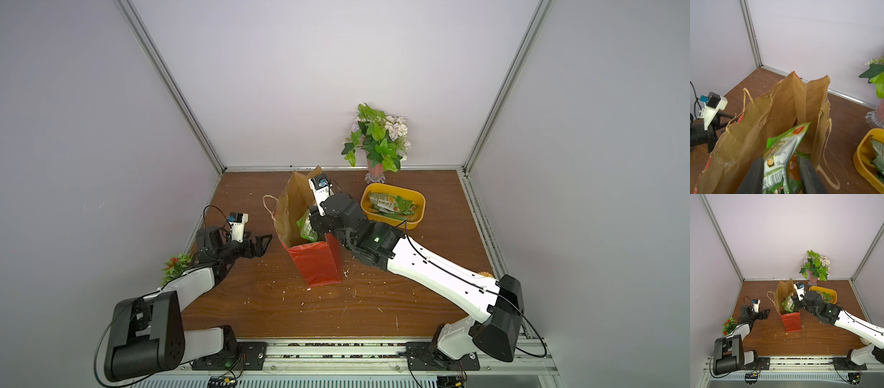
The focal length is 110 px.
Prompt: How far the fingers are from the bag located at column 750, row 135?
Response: approx. 18.0 cm

